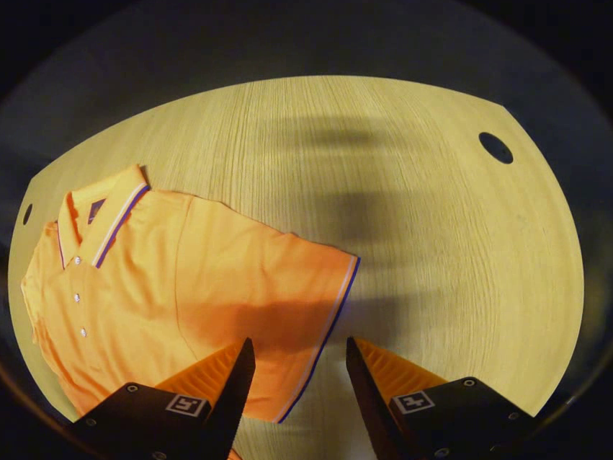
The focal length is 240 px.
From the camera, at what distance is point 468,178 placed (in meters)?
0.165

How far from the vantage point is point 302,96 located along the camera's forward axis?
0.697 ft

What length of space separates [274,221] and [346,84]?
209 mm

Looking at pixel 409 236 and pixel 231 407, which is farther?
pixel 409 236

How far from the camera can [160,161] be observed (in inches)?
7.54

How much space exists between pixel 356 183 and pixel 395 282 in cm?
8.5

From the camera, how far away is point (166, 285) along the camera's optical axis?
0.458ft

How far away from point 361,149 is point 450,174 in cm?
8.2

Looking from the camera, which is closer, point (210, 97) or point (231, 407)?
point (231, 407)

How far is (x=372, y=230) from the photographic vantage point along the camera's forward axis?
15.4 centimetres

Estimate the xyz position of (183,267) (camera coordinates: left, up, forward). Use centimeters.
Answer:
(8.7, -2.9, 14.4)

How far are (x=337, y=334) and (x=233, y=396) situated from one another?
0.077 meters

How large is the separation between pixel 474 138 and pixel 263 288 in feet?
0.871

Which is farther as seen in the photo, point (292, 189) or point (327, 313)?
point (292, 189)

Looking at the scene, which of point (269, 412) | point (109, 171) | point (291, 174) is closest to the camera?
point (269, 412)

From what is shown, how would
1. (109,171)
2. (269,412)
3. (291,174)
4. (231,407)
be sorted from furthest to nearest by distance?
(109,171)
(291,174)
(269,412)
(231,407)

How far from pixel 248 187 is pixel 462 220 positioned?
0.556 feet

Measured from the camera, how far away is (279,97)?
213 mm

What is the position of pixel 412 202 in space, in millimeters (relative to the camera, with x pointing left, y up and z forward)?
(-79, 24, 160)

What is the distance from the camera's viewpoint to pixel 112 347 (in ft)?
0.391

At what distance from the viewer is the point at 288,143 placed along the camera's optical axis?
7.32 inches

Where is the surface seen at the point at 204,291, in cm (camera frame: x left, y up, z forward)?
(7.0, -4.7, 14.1)

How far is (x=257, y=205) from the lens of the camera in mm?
164
